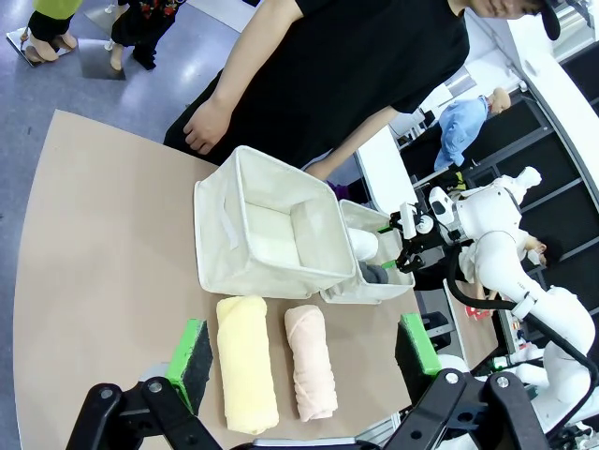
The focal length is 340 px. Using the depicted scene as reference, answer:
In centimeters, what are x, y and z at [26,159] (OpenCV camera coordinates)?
(-113.0, -29.3, 107.0)

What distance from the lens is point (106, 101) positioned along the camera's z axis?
4.892 ft

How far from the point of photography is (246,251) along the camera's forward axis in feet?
1.59

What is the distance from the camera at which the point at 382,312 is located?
3.132ft

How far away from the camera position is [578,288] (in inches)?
126.79

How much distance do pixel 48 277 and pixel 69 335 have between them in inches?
3.19

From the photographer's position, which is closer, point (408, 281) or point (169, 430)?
point (169, 430)

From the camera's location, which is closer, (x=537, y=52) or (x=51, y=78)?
(x=51, y=78)

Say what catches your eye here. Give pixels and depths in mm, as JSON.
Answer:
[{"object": "yellow towel", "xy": [246, 362], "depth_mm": 472}, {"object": "counter", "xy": [93, 245], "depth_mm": 427}]

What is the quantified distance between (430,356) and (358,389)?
0.71m

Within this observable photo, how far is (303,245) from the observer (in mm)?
761

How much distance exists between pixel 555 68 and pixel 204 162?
205.66 inches

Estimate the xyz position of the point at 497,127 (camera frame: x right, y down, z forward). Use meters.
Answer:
(2.988, -1.533, 4.331)

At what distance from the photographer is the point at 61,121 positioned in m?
0.45

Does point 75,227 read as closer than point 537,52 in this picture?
Yes

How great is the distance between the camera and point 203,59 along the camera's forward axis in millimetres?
2278

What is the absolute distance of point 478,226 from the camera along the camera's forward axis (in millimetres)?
639

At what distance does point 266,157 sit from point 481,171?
15.815 ft
